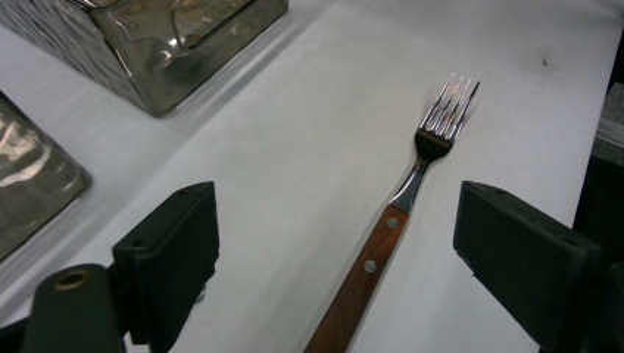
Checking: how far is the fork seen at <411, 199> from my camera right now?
18.2 cm
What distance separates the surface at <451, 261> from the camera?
16.8 cm
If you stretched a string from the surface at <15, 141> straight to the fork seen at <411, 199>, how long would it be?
19.2 cm
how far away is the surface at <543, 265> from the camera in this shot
6.8 cm
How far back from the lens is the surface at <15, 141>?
13.7 cm
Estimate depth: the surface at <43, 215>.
16.5 cm
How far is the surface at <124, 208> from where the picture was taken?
17.9 cm
